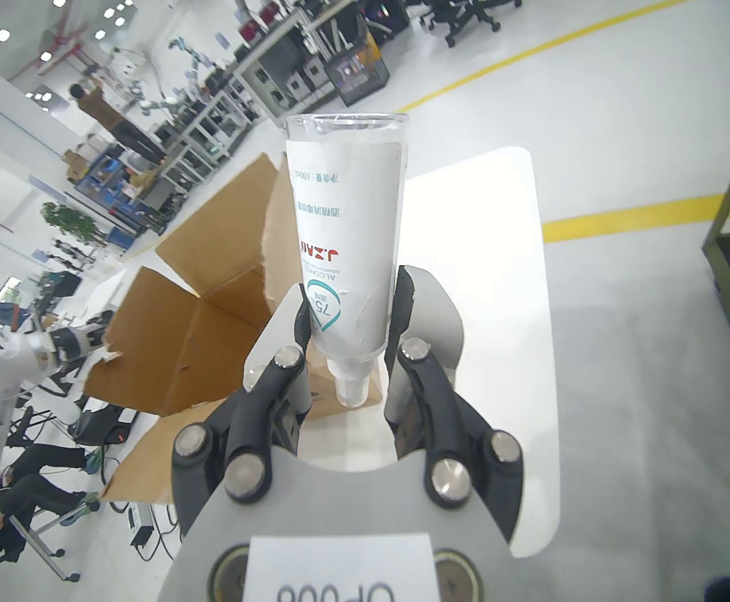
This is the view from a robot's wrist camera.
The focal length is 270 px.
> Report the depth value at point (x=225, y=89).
It's about 4.23 m away.
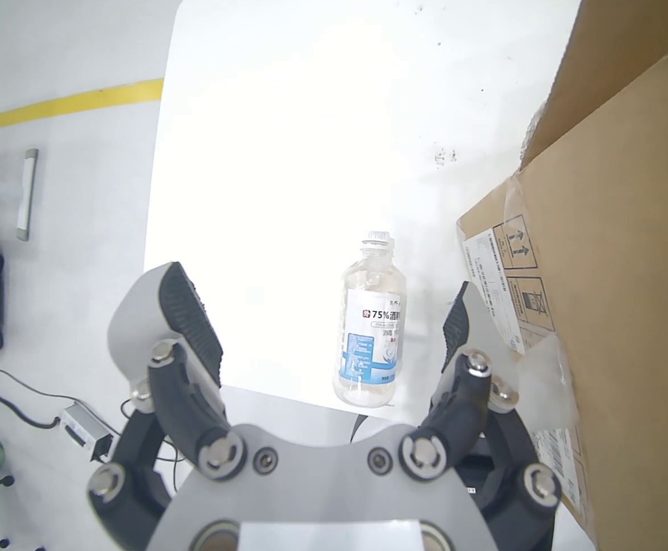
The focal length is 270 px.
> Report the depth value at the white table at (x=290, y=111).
It's about 0.34 m away.
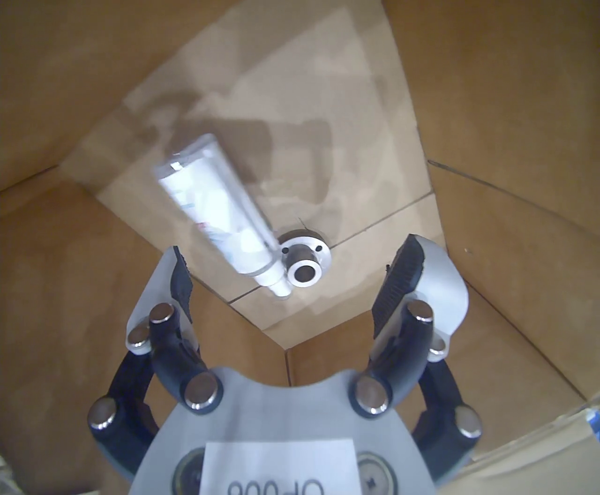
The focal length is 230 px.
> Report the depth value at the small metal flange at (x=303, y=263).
It's about 0.19 m away.
